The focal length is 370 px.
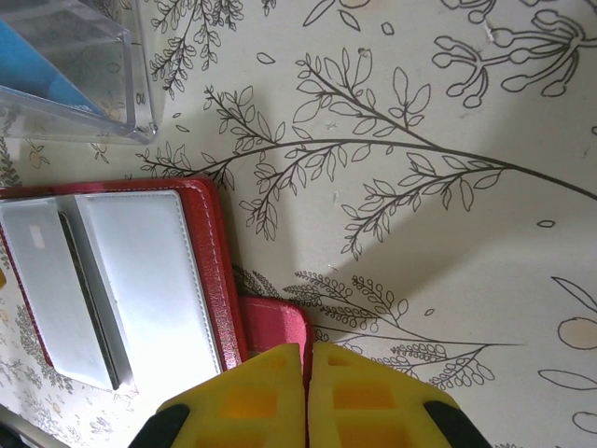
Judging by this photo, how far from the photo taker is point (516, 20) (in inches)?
2.66

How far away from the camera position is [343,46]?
84 mm

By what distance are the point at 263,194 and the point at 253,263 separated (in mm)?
24

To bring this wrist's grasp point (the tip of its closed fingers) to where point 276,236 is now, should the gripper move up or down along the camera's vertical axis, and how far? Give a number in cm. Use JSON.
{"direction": "up", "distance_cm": 3.2}

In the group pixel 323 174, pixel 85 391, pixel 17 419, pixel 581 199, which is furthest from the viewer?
pixel 17 419

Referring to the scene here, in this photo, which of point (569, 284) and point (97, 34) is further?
point (97, 34)

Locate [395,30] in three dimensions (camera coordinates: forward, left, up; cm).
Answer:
(7.8, -2.0, 4.2)

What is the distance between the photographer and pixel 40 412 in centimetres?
26.6

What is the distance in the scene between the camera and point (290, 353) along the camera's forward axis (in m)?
0.083

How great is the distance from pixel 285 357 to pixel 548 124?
0.237 ft

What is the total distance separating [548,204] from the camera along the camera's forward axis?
7.4 cm

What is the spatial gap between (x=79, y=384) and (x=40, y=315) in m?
0.059

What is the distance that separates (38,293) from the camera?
0.177 metres

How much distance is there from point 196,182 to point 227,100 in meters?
0.025

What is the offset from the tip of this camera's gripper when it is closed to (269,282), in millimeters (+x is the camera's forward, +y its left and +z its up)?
(24, 12, 17)

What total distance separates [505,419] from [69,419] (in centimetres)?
26.9

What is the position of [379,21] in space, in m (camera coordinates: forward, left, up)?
(0.079, -0.017, 0.044)

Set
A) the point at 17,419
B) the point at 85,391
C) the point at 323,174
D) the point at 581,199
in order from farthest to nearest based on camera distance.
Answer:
1. the point at 17,419
2. the point at 85,391
3. the point at 323,174
4. the point at 581,199

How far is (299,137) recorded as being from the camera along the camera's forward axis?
97 mm

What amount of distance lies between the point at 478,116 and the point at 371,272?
0.046m

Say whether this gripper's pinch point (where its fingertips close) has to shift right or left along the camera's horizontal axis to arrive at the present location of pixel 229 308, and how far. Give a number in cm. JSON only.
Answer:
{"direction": "left", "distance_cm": 2.4}

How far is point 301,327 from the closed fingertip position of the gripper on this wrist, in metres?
0.019

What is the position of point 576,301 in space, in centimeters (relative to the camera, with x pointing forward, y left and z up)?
(7.7, -5.8, -1.7)

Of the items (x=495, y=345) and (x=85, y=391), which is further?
(x=85, y=391)

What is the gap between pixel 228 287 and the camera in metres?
0.114

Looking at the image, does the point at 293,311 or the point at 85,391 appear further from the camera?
the point at 85,391

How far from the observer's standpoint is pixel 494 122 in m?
0.074
